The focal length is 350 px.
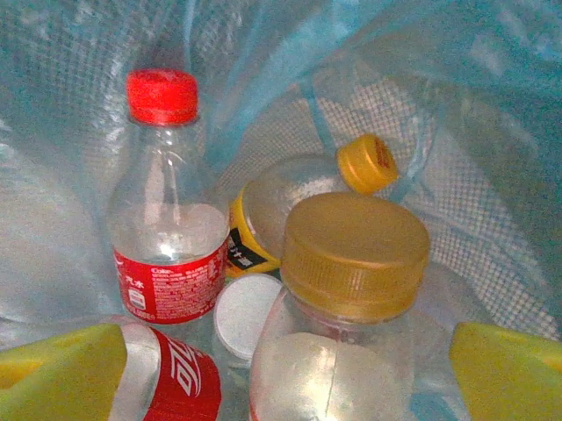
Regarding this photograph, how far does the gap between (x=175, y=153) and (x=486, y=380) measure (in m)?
0.15

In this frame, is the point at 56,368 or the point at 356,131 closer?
the point at 56,368

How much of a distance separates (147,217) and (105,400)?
0.348ft

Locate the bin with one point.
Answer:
[492,175]

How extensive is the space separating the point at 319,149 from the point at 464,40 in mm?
95

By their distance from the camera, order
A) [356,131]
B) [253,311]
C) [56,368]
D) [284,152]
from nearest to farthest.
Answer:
[56,368] < [253,311] < [356,131] < [284,152]

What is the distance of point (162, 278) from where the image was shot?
180mm

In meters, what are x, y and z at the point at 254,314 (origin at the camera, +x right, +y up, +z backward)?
(-0.013, -0.047, -0.160)

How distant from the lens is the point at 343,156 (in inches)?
7.24

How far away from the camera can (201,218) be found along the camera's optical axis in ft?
0.61

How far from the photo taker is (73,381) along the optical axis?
0.236 feet

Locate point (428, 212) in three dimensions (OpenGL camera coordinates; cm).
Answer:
(7.5, 0.1, -17.6)

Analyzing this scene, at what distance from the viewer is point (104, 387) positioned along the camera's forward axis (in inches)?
3.29

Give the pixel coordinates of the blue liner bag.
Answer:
(264, 53)

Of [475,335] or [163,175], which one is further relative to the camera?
[163,175]

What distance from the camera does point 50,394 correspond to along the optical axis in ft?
0.21

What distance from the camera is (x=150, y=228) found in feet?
0.58

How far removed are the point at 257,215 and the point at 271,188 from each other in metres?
0.02

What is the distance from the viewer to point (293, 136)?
0.20 m
